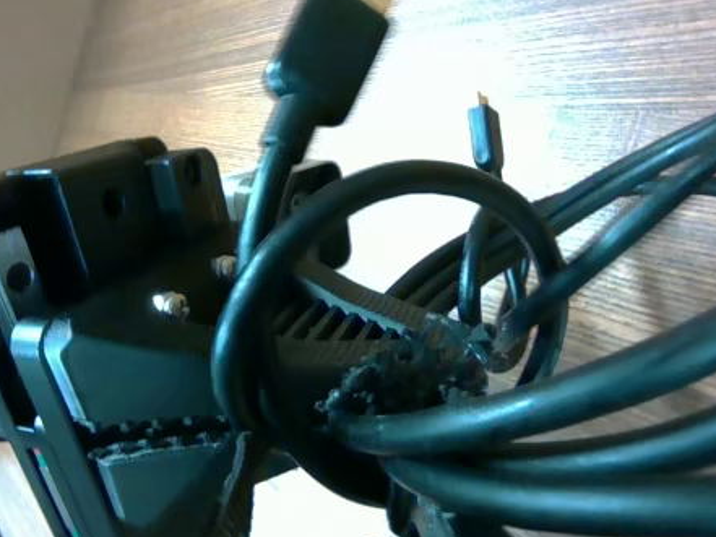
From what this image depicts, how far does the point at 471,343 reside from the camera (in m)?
0.109

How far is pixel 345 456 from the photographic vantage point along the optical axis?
9.8 centimetres

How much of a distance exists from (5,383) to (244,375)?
6.1 centimetres

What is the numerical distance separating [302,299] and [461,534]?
0.071 metres

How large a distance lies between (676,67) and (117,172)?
0.214m

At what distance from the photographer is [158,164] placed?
12.8 centimetres

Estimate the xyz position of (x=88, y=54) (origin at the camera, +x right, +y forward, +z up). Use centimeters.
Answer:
(-33.6, 63.2, 26.7)

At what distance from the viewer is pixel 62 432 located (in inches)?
4.07

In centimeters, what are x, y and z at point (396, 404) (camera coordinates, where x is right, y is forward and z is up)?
(0.7, 9.8, -2.5)

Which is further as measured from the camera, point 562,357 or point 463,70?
point 463,70

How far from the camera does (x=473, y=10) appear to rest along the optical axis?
0.922 feet

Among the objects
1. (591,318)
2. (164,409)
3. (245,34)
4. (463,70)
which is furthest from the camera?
(245,34)

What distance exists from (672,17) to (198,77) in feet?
1.182

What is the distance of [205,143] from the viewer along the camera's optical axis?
425 millimetres

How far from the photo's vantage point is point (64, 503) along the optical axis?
0.382ft

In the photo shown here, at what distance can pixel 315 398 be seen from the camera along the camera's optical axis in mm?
99

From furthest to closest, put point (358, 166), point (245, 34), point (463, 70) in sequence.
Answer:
point (245, 34) → point (358, 166) → point (463, 70)

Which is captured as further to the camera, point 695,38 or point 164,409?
point 695,38

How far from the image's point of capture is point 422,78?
29.5 centimetres

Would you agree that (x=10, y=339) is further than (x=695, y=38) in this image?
No

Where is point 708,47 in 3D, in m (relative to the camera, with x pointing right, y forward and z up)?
(0.135, 0.209, 0.085)

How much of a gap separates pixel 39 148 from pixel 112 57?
0.524ft

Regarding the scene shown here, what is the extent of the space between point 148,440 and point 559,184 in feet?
0.656
